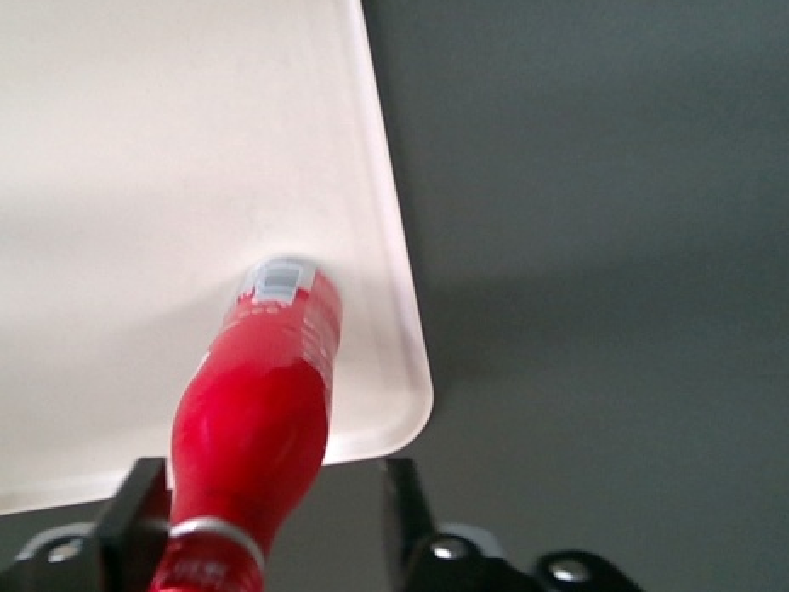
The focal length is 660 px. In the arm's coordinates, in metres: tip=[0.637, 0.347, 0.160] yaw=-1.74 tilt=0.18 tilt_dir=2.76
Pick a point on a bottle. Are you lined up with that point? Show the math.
Bottle: pixel (257, 427)
Going straight down, the gripper lands at: (270, 457)
Gap right in the image ≈ -0.005 m
Gap up in the image ≈ 0.003 m
Image right, in the arm's axes = (cos(yaw), sin(yaw)) = (cos(-1.74), sin(-1.74)) = (-0.168, -0.986)
Image up, in the arm's axes = (-sin(yaw), cos(yaw)) = (0.986, -0.168)
Move = gap right × image right + gap up × image up = -0.005 × (-0.168, -0.986) + 0.003 × (0.986, -0.168) = (0.004, 0.004) m
New position = tip + move = (0.637, 0.347) + (0.004, 0.004) = (0.641, 0.351) m
Distance to move = √(0.004² + 0.004²) = 0.006 m
Lined up (within 0.02 m)? 0.006 < 0.02, so yes
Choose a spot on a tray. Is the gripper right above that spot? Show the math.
Tray: pixel (63, 145)
Going straight down, the gripper lands at: (270, 457)
Gap right in the image ≈ -0.106 m
Gap up in the image ≈ 0.063 m
Image right, in the arm's axes = (cos(yaw), sin(yaw)) = (cos(-1.74), sin(-1.74)) = (-0.168, -0.986)
Image up, in the arm's axes = (-sin(yaw), cos(yaw)) = (0.986, -0.168)
Move = gap right × image right + gap up × image up = -0.106 × (-0.168, -0.986) + 0.063 × (0.986, -0.168) = (0.080, 0.094) m
New position = tip + move = (0.637, 0.347) + (0.080, 0.094) = (0.717, 0.441) m
Distance to move = √(0.080² + 0.094²) = 0.123 m
Lined up (within 0.02 m)? 0.123 ≥ 0.02, so no
